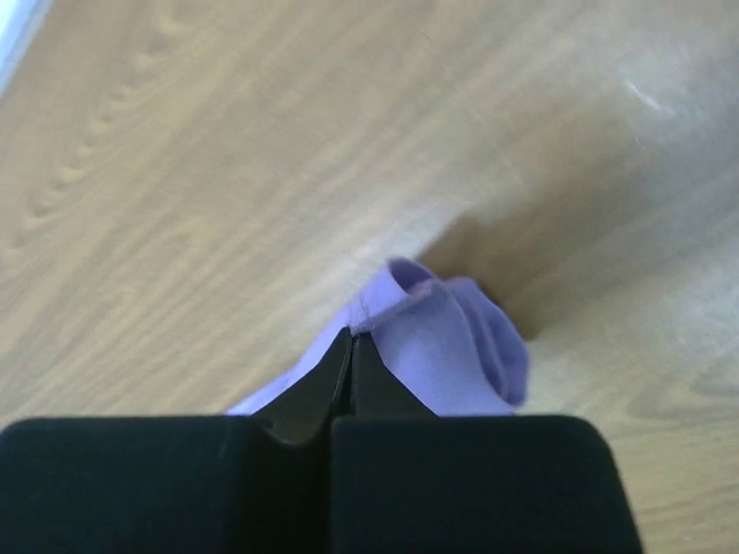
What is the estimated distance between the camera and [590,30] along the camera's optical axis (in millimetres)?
139

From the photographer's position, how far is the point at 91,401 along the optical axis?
300mm

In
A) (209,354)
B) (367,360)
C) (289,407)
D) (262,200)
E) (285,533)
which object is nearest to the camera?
(285,533)

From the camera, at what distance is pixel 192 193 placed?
219 mm

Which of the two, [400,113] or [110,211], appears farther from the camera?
[110,211]

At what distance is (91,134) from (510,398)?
0.24 metres

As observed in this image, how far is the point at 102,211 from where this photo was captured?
0.816 feet

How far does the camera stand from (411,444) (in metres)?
0.03

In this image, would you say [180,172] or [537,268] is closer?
[537,268]

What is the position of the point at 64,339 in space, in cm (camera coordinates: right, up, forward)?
(-20.3, -4.0, 29.5)

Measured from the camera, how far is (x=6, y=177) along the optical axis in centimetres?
27.6

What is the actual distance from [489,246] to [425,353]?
0.153ft

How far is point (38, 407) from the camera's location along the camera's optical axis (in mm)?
331

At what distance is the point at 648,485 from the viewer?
0.17 metres

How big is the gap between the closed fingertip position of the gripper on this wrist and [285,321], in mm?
76

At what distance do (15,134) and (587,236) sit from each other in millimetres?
310

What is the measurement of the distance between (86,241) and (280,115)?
0.15 meters

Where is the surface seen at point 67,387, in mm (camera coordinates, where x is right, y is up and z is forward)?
(-210, -74, 308)

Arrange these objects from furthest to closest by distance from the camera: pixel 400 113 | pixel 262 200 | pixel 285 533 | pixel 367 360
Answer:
1. pixel 262 200
2. pixel 400 113
3. pixel 367 360
4. pixel 285 533

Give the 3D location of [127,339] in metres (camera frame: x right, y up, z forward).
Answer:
(-0.146, -0.036, 0.268)

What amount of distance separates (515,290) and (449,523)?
148 millimetres

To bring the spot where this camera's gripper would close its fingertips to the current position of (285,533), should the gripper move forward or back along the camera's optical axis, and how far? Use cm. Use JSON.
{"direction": "back", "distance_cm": 9.7}

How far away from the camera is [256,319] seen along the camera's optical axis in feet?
0.73

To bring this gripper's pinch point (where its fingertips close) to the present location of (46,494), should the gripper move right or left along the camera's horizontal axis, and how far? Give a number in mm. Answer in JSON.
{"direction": "left", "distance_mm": 17}

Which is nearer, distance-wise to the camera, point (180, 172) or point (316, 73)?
point (316, 73)

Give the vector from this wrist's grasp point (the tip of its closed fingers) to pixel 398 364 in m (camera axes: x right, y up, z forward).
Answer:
(0.015, -0.010, 0.009)
